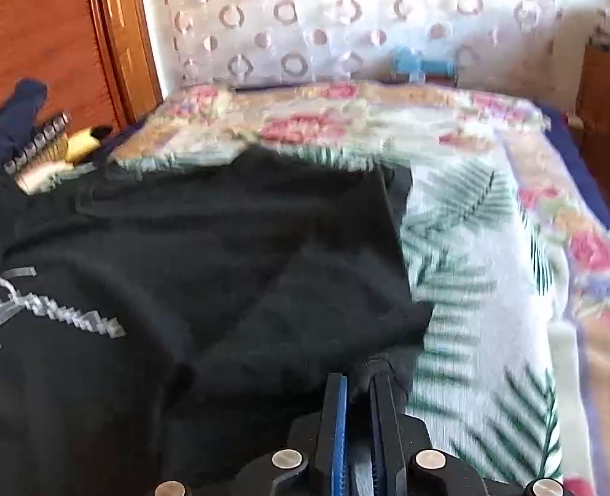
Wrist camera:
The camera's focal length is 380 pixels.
Guess how far the spot at pixel (289, 59) is from the lens. Answer: It's roughly 1.84 meters from the lens.
how far is it the spot at pixel (272, 32) to the spot at pixel (457, 445) Answer: Just about 2.03 meters.
What is the distance between the camera and the spot at pixel (272, 32)? Answer: Depth: 1.75 meters.
the depth at the spot at pixel (376, 71)? Answer: That's 1.78 meters.
At what distance from the camera does the spot at pixel (436, 50) appear? Answer: Estimated at 1.61 meters.
Tell me the distance from the viewpoint to the spot at pixel (426, 152). Answer: 0.90 meters from the camera.
am i right that the spot at pixel (457, 445) is further from camera than the spot at pixel (531, 181)
True or false? Answer: false
How far would I have to move to get from the spot at pixel (531, 181) to the spot at pixel (436, 50) in a straight line? Answer: It comes to 1.17 meters.
